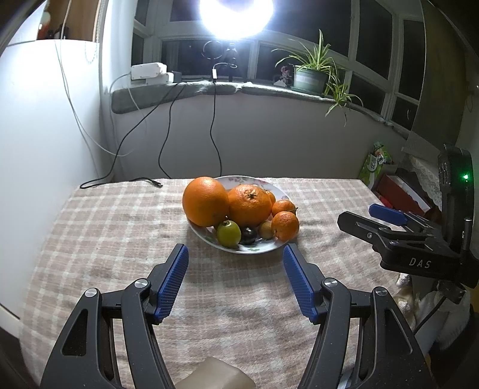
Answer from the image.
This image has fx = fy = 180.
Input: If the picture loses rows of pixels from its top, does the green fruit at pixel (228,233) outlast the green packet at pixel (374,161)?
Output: Yes
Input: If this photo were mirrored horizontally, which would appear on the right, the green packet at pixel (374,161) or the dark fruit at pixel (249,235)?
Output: The dark fruit
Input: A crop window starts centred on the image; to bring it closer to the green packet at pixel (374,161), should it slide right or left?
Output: Right
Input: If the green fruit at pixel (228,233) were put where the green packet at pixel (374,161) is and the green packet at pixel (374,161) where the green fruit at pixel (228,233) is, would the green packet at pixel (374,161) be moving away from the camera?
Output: No
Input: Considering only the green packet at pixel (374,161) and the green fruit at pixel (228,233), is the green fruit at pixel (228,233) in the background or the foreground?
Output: The foreground
